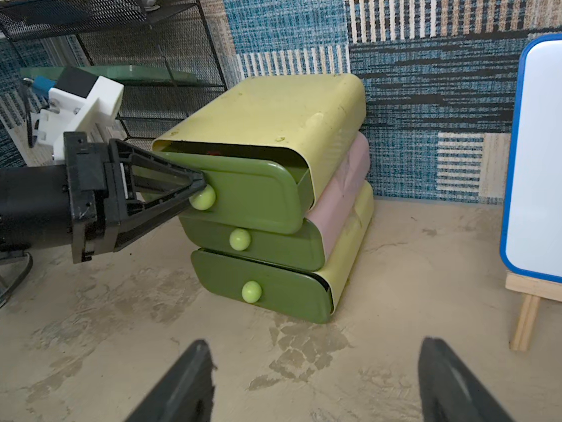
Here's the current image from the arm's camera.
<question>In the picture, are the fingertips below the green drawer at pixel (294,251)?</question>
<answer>yes</answer>
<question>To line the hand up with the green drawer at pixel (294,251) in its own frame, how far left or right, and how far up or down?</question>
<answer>left by 2.8 centimeters, down by 15.5 centimeters</answer>
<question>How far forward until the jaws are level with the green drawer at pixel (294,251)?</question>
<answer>approx. 23.3 centimeters</answer>
